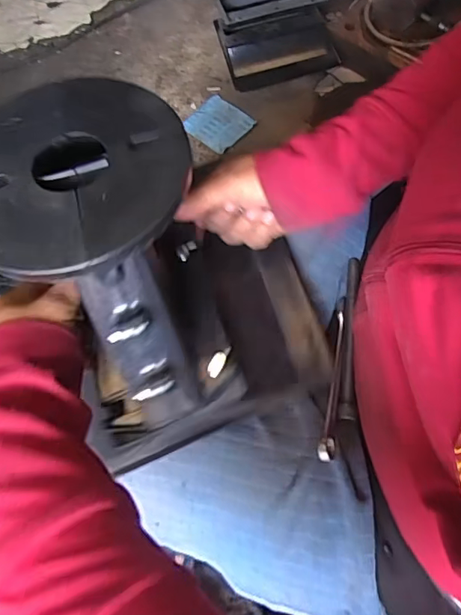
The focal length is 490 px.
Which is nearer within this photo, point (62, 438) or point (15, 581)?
point (15, 581)

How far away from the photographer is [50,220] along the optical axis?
0.830 feet

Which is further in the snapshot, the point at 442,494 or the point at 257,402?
the point at 257,402

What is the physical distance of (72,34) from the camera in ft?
4.138

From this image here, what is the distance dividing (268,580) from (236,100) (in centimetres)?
93.7

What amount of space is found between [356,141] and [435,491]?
0.241 meters

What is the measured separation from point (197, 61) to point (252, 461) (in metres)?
0.997

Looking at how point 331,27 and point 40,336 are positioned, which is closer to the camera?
point 40,336

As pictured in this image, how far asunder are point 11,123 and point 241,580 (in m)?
0.380

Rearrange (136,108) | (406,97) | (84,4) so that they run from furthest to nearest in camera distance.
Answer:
(84,4) > (406,97) > (136,108)

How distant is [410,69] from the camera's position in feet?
1.218

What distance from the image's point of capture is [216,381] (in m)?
0.371

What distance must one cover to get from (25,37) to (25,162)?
126.6 centimetres

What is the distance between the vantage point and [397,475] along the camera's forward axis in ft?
1.223

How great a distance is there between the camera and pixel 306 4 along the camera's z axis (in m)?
0.947

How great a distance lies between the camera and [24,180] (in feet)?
0.860

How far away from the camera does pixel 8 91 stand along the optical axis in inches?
47.65

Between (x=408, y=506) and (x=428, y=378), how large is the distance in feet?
0.485

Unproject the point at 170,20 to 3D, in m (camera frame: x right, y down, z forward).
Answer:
(-0.166, -0.752, 1.197)

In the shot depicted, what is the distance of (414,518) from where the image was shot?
0.366m

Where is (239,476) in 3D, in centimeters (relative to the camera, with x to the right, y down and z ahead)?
(1.3, 12.0, 43.7)

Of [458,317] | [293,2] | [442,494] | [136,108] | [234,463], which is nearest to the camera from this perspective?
[458,317]

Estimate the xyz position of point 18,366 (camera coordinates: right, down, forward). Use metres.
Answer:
(-0.115, 0.025, 0.327)
